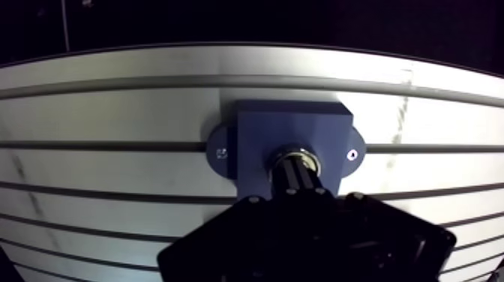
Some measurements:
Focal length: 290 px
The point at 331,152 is 27 mm above the work surface.
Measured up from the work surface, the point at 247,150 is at 26 mm.
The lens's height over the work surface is 192 mm.
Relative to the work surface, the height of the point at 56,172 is 0 mm.
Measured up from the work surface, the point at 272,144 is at 26 mm.
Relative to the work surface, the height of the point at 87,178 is 0 mm.
